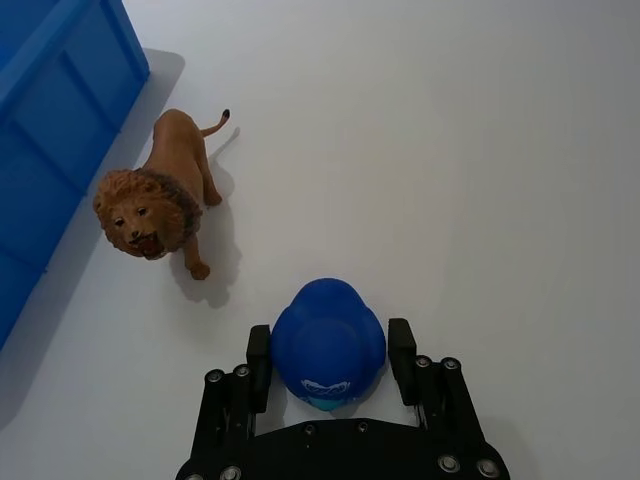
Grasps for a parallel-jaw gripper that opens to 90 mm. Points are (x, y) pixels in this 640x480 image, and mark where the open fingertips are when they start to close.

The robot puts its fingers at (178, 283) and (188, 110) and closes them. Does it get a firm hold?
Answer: Yes

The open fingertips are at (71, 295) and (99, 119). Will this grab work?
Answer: No

